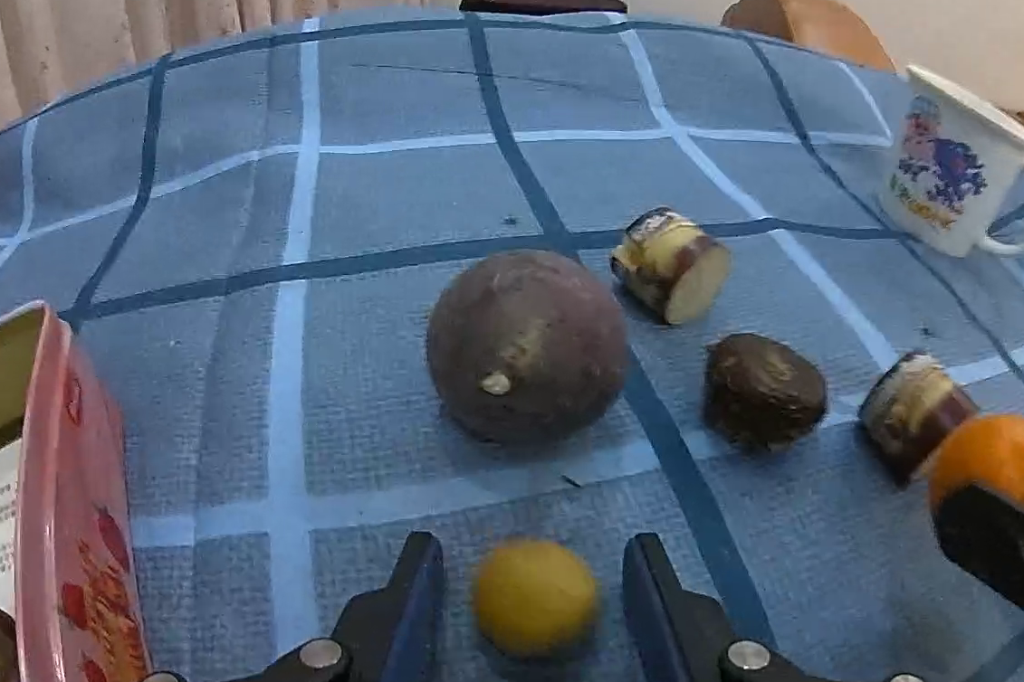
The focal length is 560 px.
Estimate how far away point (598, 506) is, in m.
0.140
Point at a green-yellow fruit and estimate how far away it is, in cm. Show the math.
Position in the image: (534, 596)
Endpoints: (473, 598), (598, 598)
Apparent span = 598 − 473 = 125 px
Physical span ≈ 2.5 cm
Distance from the camera = focal length × physical span ÷ apparent span = 560 × 2.5 ÷ 125 = 11.2 cm
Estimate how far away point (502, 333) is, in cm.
11.8
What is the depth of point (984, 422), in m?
0.096
